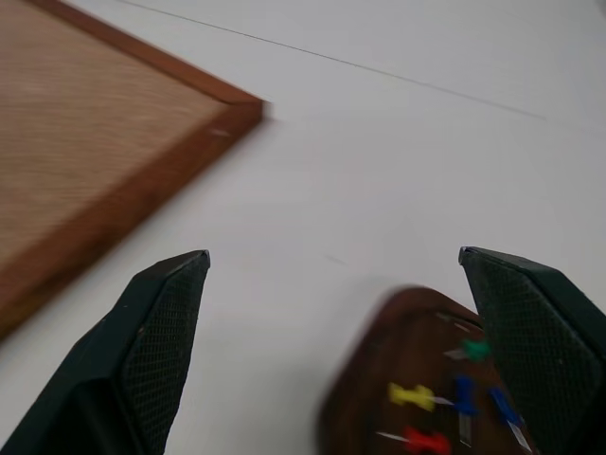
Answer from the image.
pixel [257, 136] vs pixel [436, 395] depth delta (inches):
3.2
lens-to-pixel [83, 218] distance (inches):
6.3
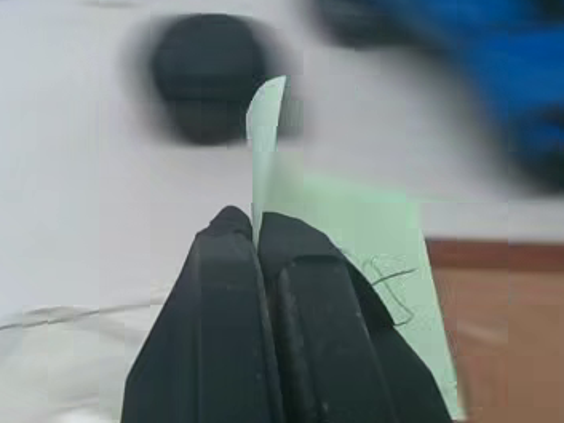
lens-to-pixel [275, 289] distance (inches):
2.9
